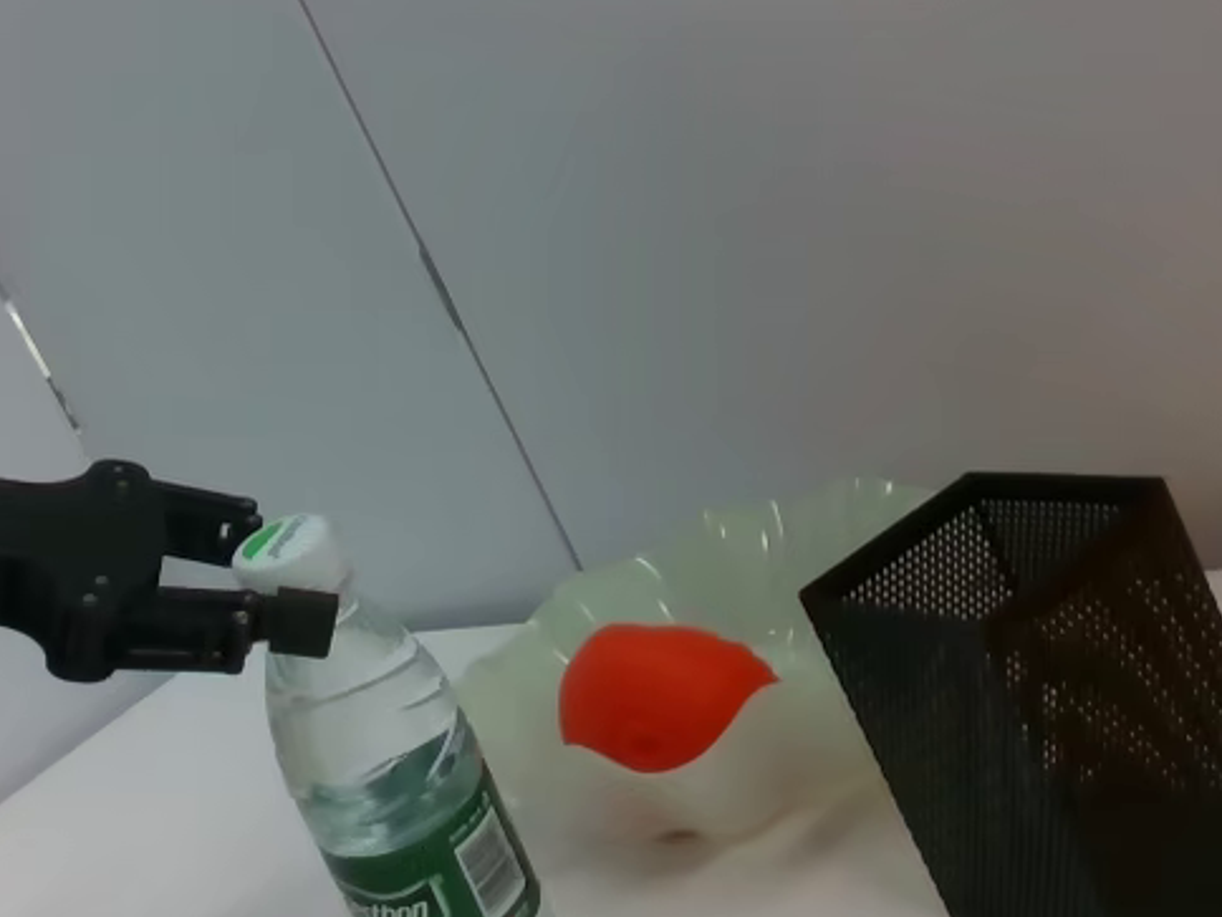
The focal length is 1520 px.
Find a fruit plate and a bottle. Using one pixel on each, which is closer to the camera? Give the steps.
Fruit plate: at (728, 579), depth ≈ 67.8 cm
Bottle: at (387, 776), depth ≈ 47.4 cm
Compare the depths: 47.4 < 67.8
Closer to the camera: bottle
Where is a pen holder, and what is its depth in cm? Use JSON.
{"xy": [1026, 642], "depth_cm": 37.2}
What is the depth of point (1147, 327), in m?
0.572
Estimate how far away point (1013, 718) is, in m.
0.372
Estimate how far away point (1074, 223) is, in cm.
57.1
